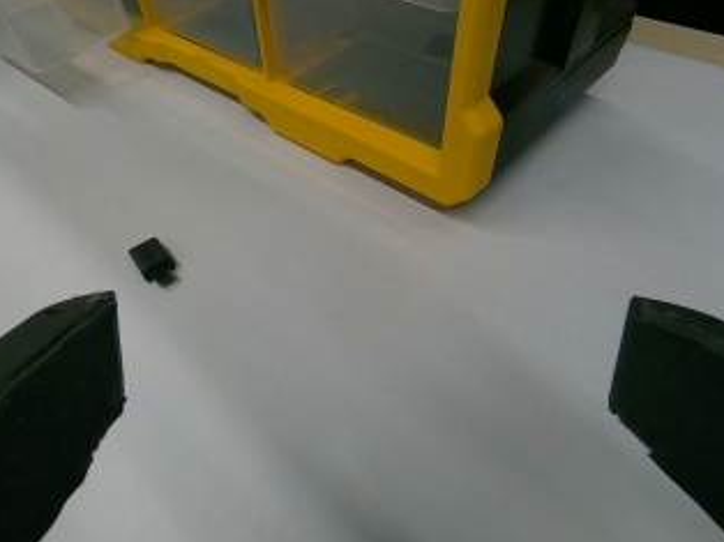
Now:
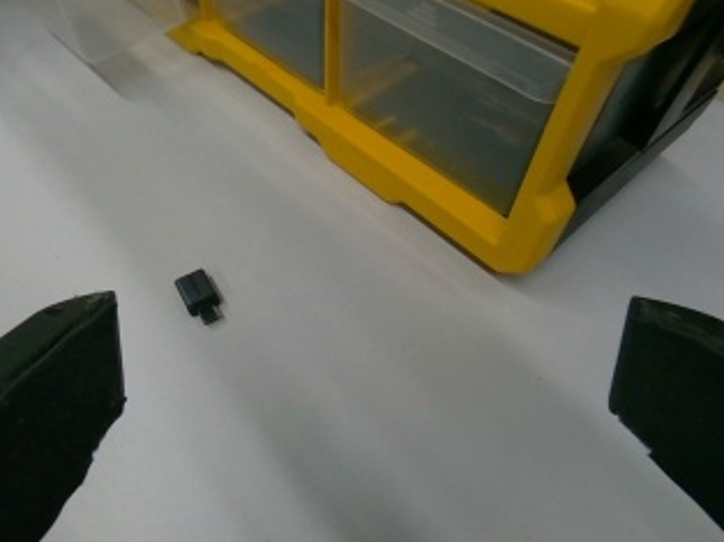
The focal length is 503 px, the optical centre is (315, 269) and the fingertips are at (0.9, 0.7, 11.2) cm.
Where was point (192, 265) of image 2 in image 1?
[145, 235]
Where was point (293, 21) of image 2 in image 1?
[232, 23]
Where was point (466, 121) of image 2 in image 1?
[398, 73]
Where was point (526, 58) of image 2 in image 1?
out of view
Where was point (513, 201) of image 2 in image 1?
[443, 126]
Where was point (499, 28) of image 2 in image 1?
out of view
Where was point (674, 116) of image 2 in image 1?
[586, 38]
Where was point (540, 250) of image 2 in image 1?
[479, 172]
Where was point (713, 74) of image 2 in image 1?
[622, 4]
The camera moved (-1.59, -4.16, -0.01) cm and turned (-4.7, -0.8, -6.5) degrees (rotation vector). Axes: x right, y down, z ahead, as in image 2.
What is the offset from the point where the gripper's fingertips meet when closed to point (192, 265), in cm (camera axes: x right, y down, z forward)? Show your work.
Match in image 1: (145, 235)
Lens distortion: small
With the camera's turn undone = (145, 235) rotated by (4.7, 0.8, 6.5) degrees = (158, 175)
Parallax in y = 175 - 265 = -90 px
Pixels from centre = 175 - 269 = -94 px
Depth = (focal length * move down - pixels from centre * move ahead) / parallax = (503 * (-4.16) - (-94) * (-0.01)) / (-90) = (-2092.48 - 0.94) / (-90) = -2093.42 / (-90) = 23.3 cm
Right of the camera = (x - centre x) * depth / focal length = (192 - 315) * 23.3 / 503 = -5.7 cm
Down from the camera = (y - centre y) * depth / focal length = (265 - 269) * 23.3 / 503 = -0.2 cm
Offset = (right, down, depth) - fingertips = (-5.7, -0.2, 23.3) - (0.9, 0.7, 11.2) = (-6.6, -0.9, 12.1) cm
Would the fingertips close on that exact spot? no
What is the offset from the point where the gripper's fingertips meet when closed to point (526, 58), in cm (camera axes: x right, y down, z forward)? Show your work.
Match in image 1: out of view, so can't triangulate
Depth ~ 15.9 cm
Right of the camera = (x - centre x) * depth / focal length = (526 - 315) * 15.9 / 503 = 6.7 cm
Down from the camera = (y - centre y) * depth / focal length = (58 - 269) * 15.9 / 503 = -6.7 cm
Offset = (right, down, depth) - fingertips = (6.7, -6.7, 15.9) - (0.9, 0.7, 11.2) = (5.8, -7.4, 4.7) cm
Would the fingertips close on that exact spot? no
